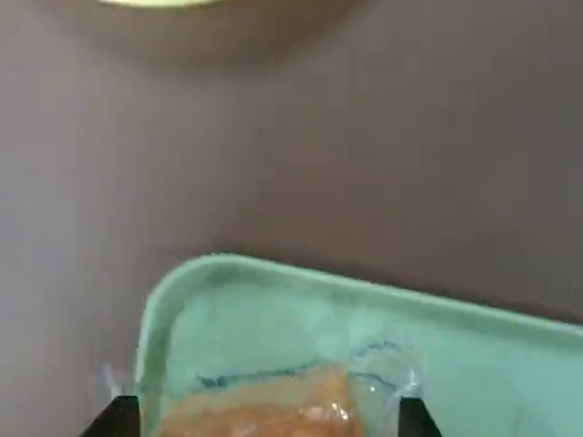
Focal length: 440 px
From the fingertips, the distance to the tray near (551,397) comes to 0.121 m.
